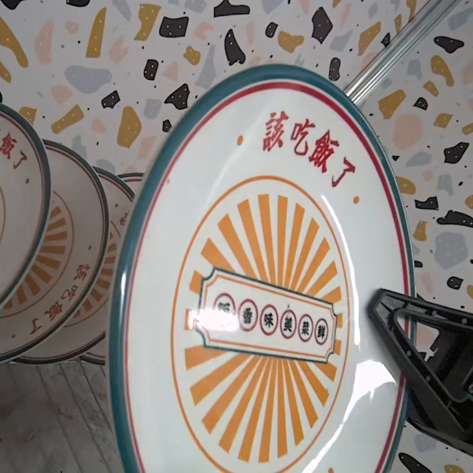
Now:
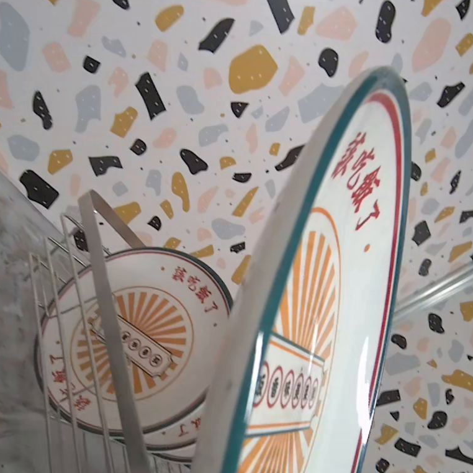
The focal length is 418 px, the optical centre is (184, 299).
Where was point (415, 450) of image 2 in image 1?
hidden
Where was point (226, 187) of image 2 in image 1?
[64, 18]
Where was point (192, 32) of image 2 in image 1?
out of view
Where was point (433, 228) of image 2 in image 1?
[334, 15]
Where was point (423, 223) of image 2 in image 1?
[320, 11]
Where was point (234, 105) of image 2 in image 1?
out of view
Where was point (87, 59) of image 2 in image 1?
out of view
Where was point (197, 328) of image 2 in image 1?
[7, 192]
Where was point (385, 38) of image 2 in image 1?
out of view
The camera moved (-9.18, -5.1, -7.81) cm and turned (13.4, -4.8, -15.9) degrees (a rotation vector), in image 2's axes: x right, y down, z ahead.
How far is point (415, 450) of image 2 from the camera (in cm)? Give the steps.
Same point in image 1: hidden, so can't triangulate
Estimated depth: about 82.8 cm
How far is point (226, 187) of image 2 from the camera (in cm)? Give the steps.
Same point in image 1: (64, 18)
Lens distortion: small, but non-square pixels can throw off triangulation
Estimated depth: about 65.9 cm
